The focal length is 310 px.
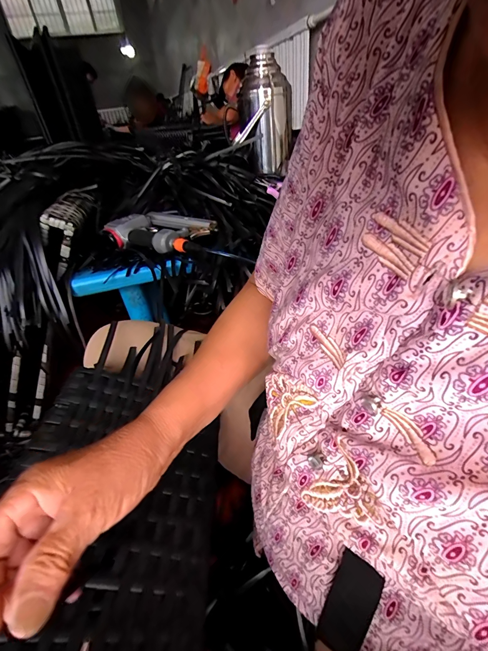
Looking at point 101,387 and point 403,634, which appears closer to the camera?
point 403,634

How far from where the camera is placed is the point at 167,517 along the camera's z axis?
0.286 m

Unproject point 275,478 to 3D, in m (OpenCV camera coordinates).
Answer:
(0.028, 0.140, 0.284)

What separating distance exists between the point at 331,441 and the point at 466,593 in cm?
9.2

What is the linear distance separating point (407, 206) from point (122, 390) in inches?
13.60

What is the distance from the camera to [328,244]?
0.186 metres

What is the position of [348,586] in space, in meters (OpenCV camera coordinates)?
(0.076, 0.190, 0.226)

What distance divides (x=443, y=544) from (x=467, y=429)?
5.6cm

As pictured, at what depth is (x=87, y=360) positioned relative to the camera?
1.540 feet

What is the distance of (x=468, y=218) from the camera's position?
131mm

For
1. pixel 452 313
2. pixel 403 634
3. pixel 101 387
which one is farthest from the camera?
pixel 101 387

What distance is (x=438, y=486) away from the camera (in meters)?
0.138

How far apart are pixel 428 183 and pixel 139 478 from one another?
239mm

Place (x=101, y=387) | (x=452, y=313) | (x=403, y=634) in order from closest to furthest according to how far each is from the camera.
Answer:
1. (x=452, y=313)
2. (x=403, y=634)
3. (x=101, y=387)

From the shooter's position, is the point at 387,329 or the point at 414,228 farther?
the point at 387,329

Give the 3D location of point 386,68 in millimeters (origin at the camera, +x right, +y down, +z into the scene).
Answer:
(75, -135, 163)

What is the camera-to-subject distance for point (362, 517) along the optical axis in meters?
0.191

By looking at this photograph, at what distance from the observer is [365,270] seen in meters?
0.166

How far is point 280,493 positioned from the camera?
0.896 ft

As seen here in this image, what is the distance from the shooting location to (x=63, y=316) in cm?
67.5

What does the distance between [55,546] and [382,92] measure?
30.9 centimetres

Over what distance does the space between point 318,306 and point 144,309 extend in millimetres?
659

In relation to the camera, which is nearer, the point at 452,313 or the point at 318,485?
the point at 452,313
